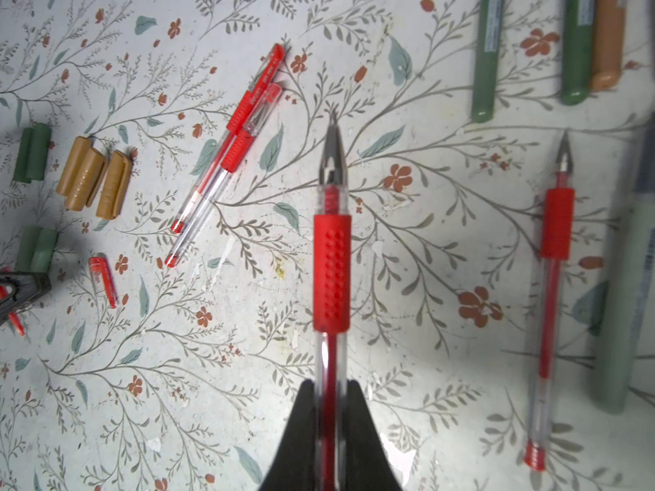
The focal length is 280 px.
Q: Between the uncapped red pen seen at 330,263 and pixel 574,69, how much farther out is the latter (centimetres)? Reply in plain English.
A: Pixel 574,69 is 4.6 cm farther back.
Q: Please estimate how far the worktop seen at 191,383 lies from pixel 466,304. (in centimetres) Reply in plain English.
A: roughly 19.2 cm
Q: Pixel 405,309 is how far from the uncapped red pen seen at 330,263 (centimetres)? Reply in plain English.
A: 9.1 cm
Q: How far does the camera sit from the worktop seen at 191,383 (centimetres)? Reply in plain English.
A: The camera is 20.3 cm from the worktop seen at 191,383.
Q: Does pixel 434,177 appear closer to the camera than pixel 120,399 in this picture? (yes/no)
A: yes
